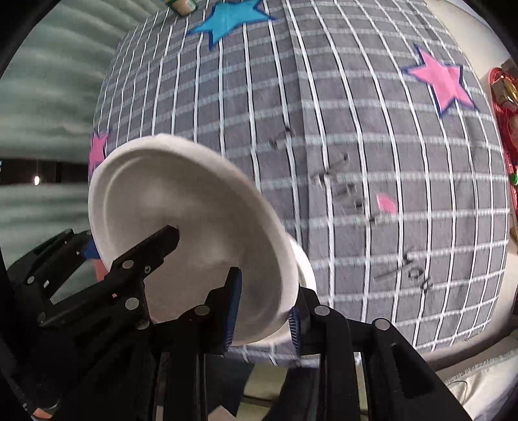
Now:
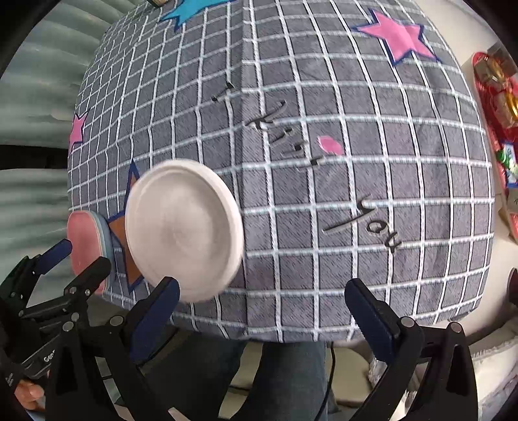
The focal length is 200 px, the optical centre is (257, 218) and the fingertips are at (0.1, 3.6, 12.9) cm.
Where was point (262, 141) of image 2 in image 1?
[326, 197]
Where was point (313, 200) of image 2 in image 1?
[368, 253]
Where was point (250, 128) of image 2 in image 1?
[316, 184]
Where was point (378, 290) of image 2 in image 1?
[410, 324]
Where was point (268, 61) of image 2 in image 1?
[328, 103]
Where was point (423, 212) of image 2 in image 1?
[452, 259]
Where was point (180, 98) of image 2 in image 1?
[230, 136]
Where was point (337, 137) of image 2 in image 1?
[393, 196]
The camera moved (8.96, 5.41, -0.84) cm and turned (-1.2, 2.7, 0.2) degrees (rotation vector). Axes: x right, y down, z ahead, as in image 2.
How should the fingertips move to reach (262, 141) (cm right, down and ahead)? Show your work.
Match in image 1: (326, 197)
Lens distortion: too large to triangulate
Depth: about 19.5 cm
Right of the camera: about 0.5 cm
Down from the camera: about -7.9 cm
Offset = (right, down, depth) - fingertips = (0.5, -7.9, 19.5) - (0.1, 3.6, 12.9) = (0.4, -11.5, 6.6) cm
Between the fingers? no
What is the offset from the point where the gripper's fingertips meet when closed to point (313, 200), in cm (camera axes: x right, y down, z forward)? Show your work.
Match in image 1: (368, 253)
Lens distortion: too large to triangulate
Depth: about 18.9 cm
Right of the camera = (x - centre x) * depth / focal length = (313 - 257) * 18.9 / 200 = 5.3 cm
Down from the camera = (y - centre y) * depth / focal length = (200 - 218) * 18.9 / 200 = -1.7 cm
Offset = (right, down, depth) - fingertips = (5.3, -1.7, 18.9) - (0.1, 3.6, 12.9) = (5.2, -5.3, 6.0) cm
Between the fingers? no
